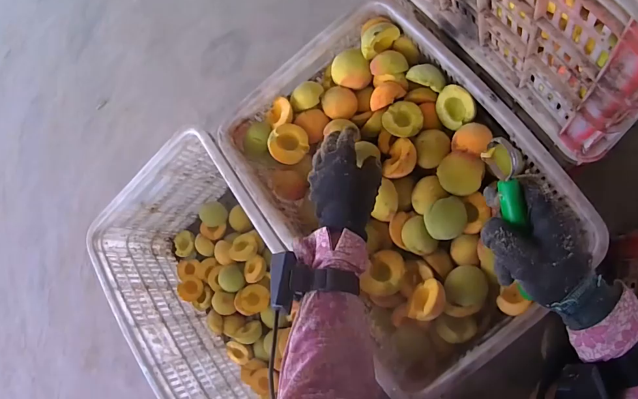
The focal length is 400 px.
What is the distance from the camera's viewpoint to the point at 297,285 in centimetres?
44.2

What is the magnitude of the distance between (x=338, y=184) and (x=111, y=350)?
919 millimetres

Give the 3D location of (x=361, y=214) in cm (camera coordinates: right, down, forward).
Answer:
(5.1, 1.8, 47.8)

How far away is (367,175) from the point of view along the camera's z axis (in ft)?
1.671

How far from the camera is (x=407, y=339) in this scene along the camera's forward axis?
565 mm

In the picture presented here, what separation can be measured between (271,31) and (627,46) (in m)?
0.899

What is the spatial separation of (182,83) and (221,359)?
2.431 feet

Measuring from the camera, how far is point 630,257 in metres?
0.532

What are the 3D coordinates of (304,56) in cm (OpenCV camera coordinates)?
(-2.3, -23.1, 62.0)

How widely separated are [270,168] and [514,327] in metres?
0.447

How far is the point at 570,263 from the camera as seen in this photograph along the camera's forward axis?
246mm

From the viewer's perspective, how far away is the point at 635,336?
22.1 cm

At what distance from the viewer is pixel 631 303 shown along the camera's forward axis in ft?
0.758

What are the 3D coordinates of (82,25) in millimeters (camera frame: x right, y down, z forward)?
(-998, -712, 1356)

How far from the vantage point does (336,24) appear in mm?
606

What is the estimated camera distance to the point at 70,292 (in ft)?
3.618
